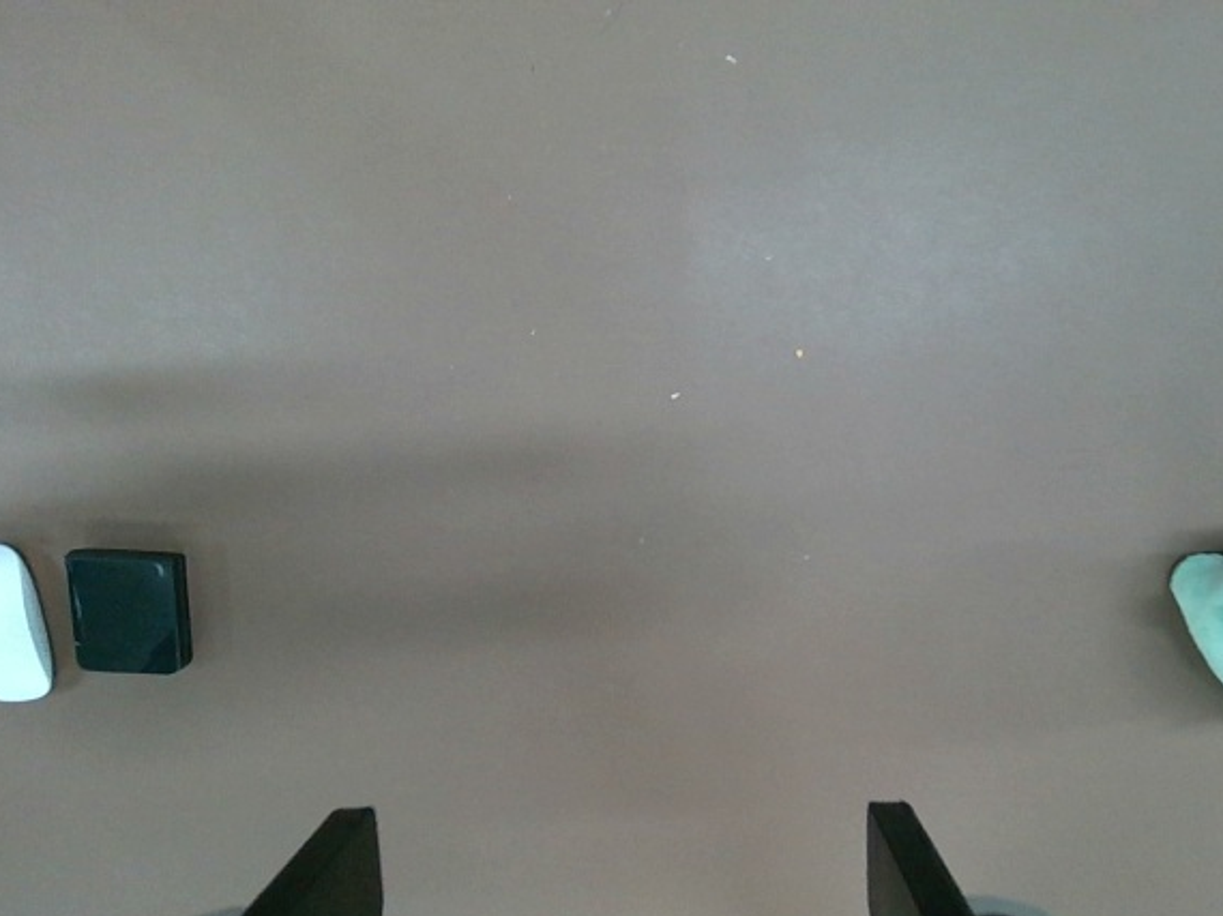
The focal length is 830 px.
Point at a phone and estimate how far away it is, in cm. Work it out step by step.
Pixel: (129, 612)
Endpoints: (71, 612), (187, 612)
Size in the image = 187 - 71 = 116 px
Actual size ≈ 7.8 cm
Distance from the camera = focal length * actual size / size in the image = 830 * 7.8 / 116 = 55.8 cm
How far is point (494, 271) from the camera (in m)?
0.518
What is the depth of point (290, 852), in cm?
61.1
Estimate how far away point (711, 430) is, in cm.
53.7
